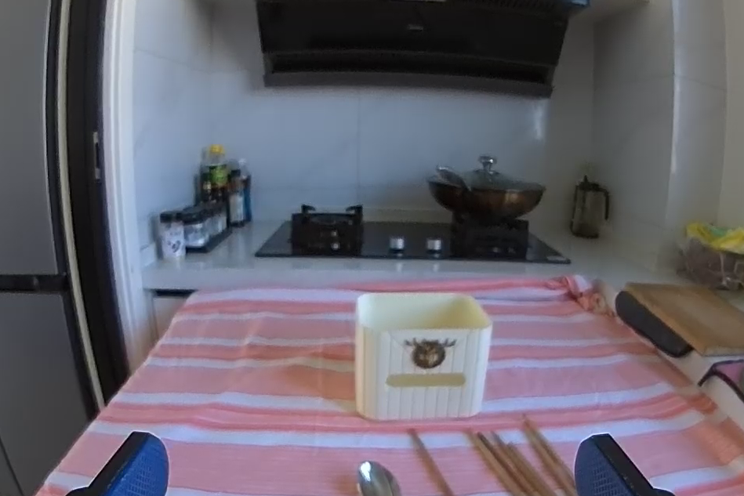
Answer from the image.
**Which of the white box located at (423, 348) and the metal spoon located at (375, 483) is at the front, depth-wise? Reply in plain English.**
Should be the metal spoon.

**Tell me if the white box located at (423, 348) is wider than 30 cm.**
No

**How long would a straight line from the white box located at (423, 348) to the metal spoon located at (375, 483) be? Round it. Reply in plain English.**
I get 17 cm.

